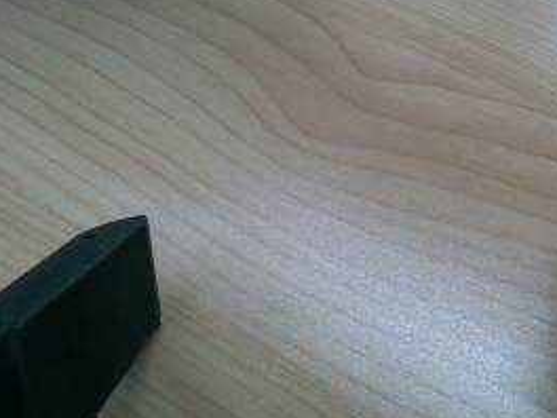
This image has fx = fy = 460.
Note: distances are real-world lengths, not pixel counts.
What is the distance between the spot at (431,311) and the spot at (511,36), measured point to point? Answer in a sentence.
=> The estimated distance from the spot at (511,36) to the spot at (431,311) is 8.5 cm.
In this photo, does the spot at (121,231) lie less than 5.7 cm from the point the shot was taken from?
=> No.
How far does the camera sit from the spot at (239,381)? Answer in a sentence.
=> The camera is separated from the spot at (239,381) by 9.4 cm.
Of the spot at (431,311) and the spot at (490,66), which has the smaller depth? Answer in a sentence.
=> The nearer to the camera, of the spot at (431,311) and the spot at (490,66), is the spot at (431,311).
